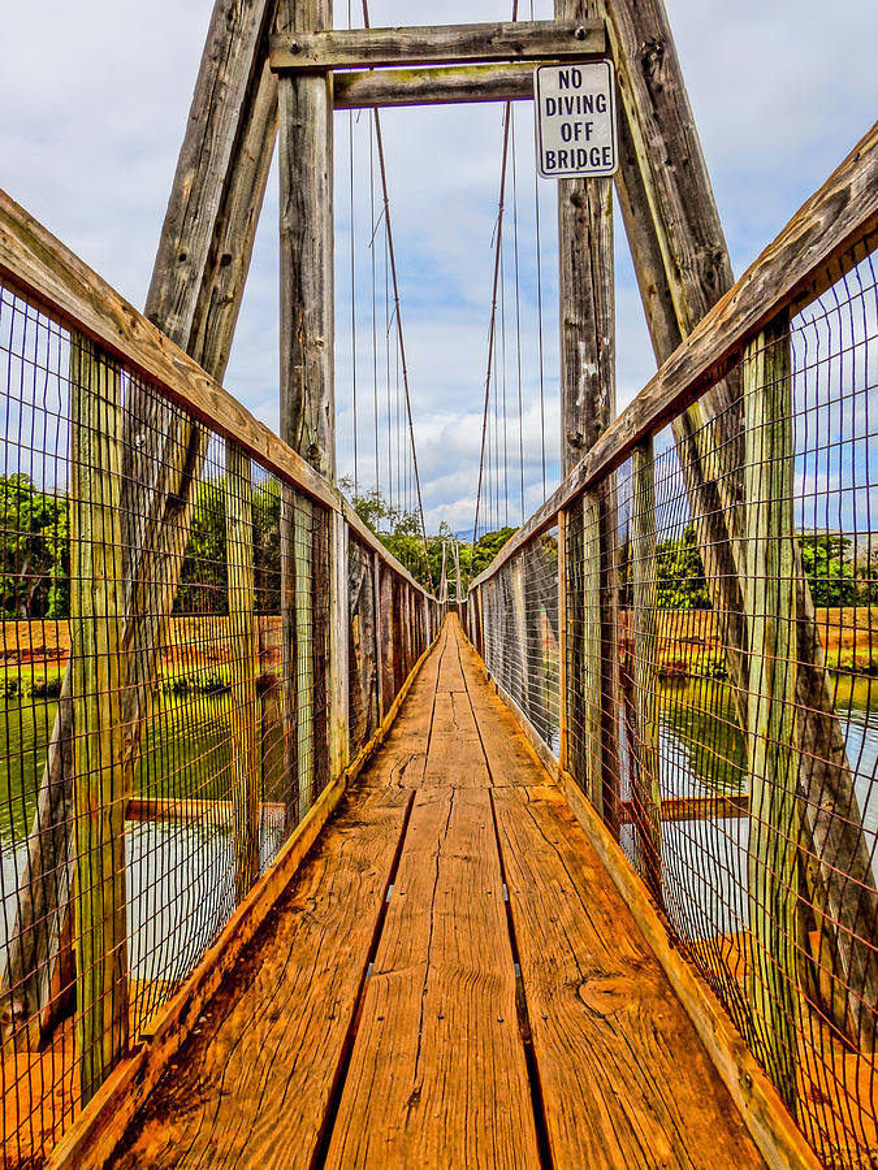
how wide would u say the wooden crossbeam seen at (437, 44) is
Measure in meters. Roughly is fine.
0.16 m
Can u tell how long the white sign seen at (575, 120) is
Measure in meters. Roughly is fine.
0.42 m
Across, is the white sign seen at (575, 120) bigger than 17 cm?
yep
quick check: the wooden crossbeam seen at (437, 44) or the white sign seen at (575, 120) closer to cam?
the white sign
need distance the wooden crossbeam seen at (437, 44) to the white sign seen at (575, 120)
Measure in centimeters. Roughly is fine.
102 cm
